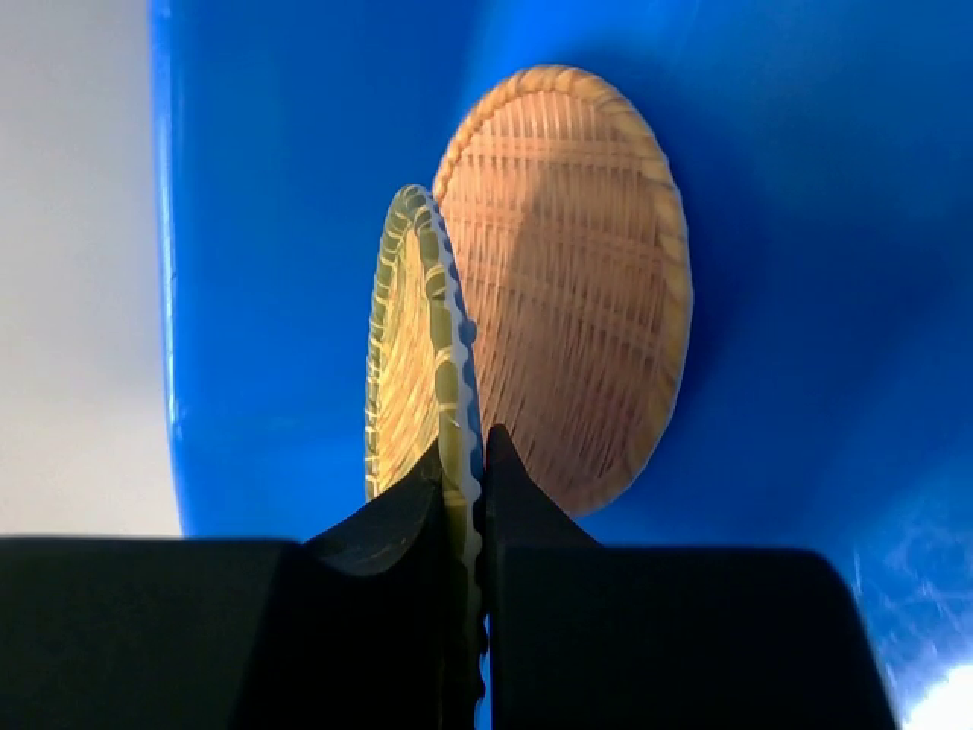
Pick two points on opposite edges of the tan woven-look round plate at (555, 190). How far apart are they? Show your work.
True span ~ 15.3 cm
Edge pixels: (529, 70), (620, 491)
Span in the image = sqrt((620 - 529)**2 + (491 - 70)**2) = 431 px
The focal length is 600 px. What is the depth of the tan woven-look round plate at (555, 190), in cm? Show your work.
Depth = focal length * true span / span in the image = 600 * 15.3 / 431 = 21.3 cm
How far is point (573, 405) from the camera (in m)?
0.222
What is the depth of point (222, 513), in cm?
31.7
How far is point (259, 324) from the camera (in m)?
0.326
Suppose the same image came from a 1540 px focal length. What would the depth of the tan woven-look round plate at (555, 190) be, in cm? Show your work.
Depth = focal length * true span / span in the image = 1540 * 15.3 / 431 = 54.7 cm
